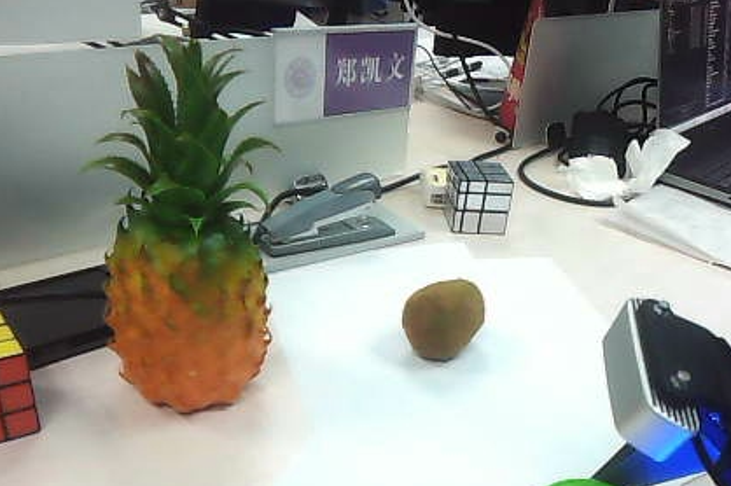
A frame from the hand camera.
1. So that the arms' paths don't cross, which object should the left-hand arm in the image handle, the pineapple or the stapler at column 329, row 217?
the pineapple
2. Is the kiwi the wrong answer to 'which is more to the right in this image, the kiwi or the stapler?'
no
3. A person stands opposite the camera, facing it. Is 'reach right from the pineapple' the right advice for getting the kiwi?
no
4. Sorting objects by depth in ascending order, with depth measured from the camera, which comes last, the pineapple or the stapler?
the stapler
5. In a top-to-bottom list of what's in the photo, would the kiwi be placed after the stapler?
yes
